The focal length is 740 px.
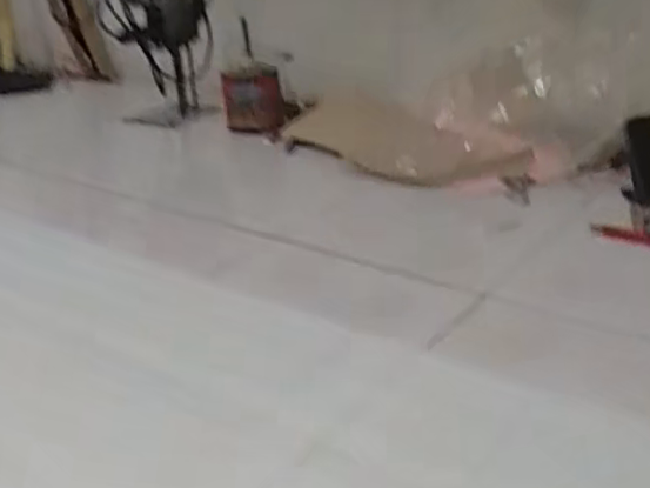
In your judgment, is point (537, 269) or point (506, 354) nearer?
point (506, 354)

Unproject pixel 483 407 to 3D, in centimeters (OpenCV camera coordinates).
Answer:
(18.3, 19.0, 84.4)

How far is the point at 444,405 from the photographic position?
867 mm

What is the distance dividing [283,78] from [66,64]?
40.86 inches

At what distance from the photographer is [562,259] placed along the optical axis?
1133 millimetres

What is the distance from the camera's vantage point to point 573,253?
114.1cm

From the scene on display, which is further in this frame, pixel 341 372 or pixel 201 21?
pixel 201 21

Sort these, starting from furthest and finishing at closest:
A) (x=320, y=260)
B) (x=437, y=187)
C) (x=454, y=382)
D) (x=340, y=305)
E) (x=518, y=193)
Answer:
(x=437, y=187), (x=518, y=193), (x=320, y=260), (x=340, y=305), (x=454, y=382)

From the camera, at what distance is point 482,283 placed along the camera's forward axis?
1097 millimetres

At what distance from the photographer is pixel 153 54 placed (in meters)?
2.122

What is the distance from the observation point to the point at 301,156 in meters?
1.922

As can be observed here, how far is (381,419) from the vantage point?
908 mm

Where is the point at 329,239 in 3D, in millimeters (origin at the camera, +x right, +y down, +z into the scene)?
(9, -8, 1257)

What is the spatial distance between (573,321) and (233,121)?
1326 mm

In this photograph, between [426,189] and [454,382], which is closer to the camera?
[454,382]

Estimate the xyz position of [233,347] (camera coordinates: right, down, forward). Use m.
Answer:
(-0.124, 0.142, 1.034)

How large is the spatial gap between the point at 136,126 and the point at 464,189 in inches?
47.48

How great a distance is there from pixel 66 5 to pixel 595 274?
217.5 centimetres

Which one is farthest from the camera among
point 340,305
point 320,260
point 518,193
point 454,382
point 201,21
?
point 201,21

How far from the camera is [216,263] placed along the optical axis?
1.285 m

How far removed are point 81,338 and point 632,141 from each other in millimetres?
1069

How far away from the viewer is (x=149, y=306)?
114.5cm

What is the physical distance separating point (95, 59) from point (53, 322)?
5.510 feet
